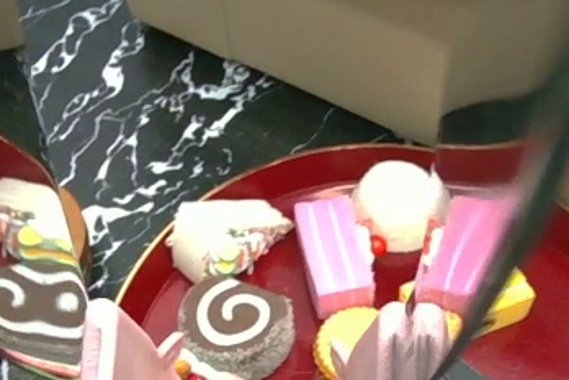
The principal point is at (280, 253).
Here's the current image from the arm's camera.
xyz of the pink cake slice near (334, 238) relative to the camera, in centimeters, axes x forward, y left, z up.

[40.4, -3.0, 0.8]

